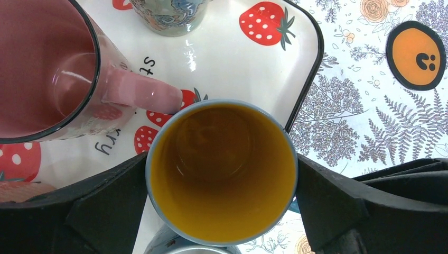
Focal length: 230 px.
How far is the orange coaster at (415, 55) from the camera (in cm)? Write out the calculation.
Physical size: about 8.7 cm
Edge pixels: (416, 21), (416, 90)
Size in pixels = 90 - 21 = 69 px
Distance from the camera = focal length * physical size / size in pixels = 230 * 8.7 / 69 = 29.0 cm
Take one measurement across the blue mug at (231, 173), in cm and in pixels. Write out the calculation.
Physical size: about 8.3 cm
Edge pixels: (146, 173), (297, 173)
Size in pixels = 297 - 146 = 151 px
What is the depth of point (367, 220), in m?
0.070
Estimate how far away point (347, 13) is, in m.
0.272
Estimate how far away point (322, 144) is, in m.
0.266
